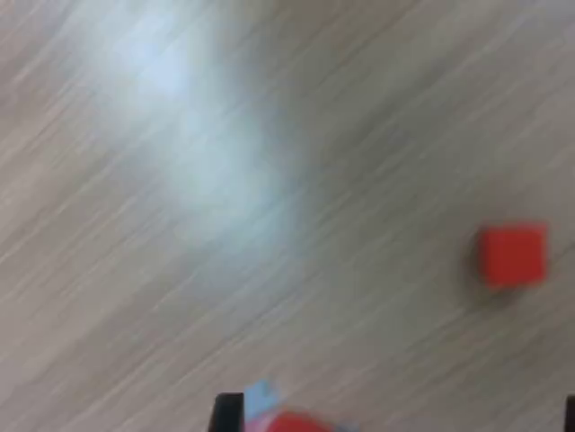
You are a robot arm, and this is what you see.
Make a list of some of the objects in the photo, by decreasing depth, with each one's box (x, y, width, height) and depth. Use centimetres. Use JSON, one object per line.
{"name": "light blue object", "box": [244, 381, 35, 40], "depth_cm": 31.7}
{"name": "red cube", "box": [480, 223, 67, 65], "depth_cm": 26.2}

